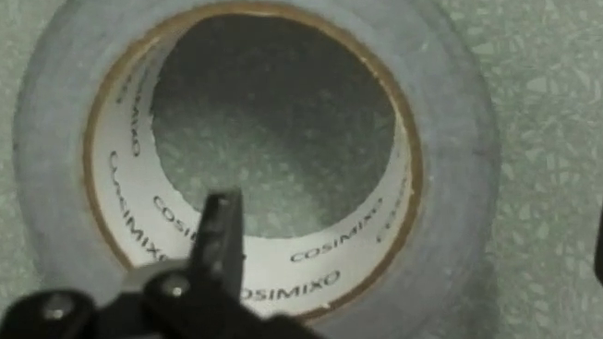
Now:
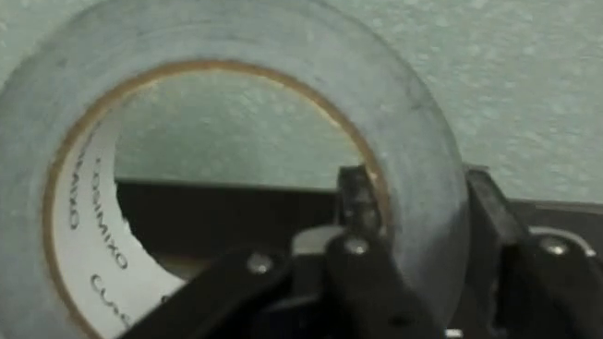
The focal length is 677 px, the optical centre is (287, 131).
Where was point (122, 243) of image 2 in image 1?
moved
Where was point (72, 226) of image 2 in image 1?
moved
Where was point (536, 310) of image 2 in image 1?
on the gripper
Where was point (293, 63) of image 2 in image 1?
moved
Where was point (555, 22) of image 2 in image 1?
out of view
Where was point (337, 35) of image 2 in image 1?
moved
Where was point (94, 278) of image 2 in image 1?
moved
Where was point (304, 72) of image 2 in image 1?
moved
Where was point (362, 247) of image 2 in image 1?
on the gripper
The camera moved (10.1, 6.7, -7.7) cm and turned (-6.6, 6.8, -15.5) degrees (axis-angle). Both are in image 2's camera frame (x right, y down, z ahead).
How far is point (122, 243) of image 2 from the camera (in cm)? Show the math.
Match in image 1: it moved, so can't triangulate
Estimated depth ≈ 20.2 cm
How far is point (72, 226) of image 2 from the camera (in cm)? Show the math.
Match in image 1: it moved, so can't triangulate
Estimated depth ≈ 17.5 cm
